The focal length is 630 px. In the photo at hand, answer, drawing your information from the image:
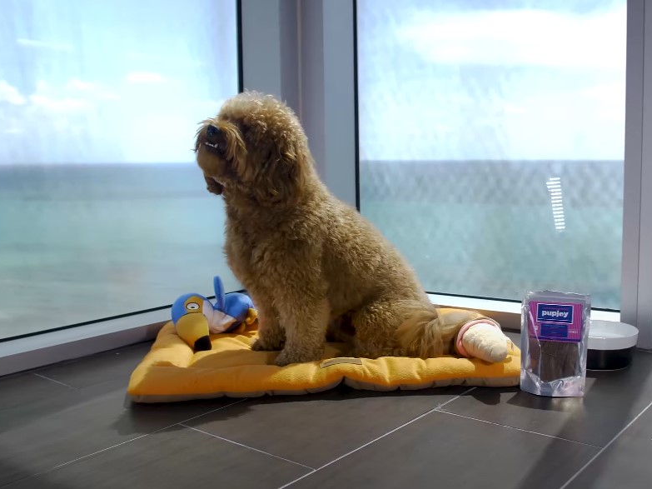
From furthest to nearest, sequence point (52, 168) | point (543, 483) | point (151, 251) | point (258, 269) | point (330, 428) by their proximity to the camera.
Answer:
1. point (151, 251)
2. point (52, 168)
3. point (258, 269)
4. point (330, 428)
5. point (543, 483)

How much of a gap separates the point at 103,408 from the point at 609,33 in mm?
2447

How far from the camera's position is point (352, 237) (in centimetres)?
230

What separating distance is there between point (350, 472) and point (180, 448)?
47 cm

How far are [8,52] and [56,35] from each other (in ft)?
0.76

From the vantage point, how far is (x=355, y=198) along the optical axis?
11.7 ft

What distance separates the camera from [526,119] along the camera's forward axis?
2943mm

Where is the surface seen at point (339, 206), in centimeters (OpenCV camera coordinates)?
(5, -14, 239)

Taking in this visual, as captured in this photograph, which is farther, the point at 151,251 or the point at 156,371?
the point at 151,251

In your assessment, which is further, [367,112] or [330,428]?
[367,112]

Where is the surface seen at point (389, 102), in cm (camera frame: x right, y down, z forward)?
(34, -76, 340)

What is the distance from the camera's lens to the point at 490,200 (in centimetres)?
312

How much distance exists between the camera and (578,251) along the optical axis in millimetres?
2875

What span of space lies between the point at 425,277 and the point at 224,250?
139cm

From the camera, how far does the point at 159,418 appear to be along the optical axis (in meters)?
1.90

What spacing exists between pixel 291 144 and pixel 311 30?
54.4 inches

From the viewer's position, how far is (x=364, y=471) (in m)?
1.52

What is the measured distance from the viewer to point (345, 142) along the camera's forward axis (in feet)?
11.3

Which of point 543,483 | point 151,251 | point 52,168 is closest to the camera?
point 543,483

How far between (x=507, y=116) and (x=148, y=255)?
6.11 feet

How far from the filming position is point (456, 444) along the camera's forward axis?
1.68m

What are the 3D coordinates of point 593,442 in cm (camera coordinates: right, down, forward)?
(71, 52, 167)

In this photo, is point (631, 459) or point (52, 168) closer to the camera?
point (631, 459)
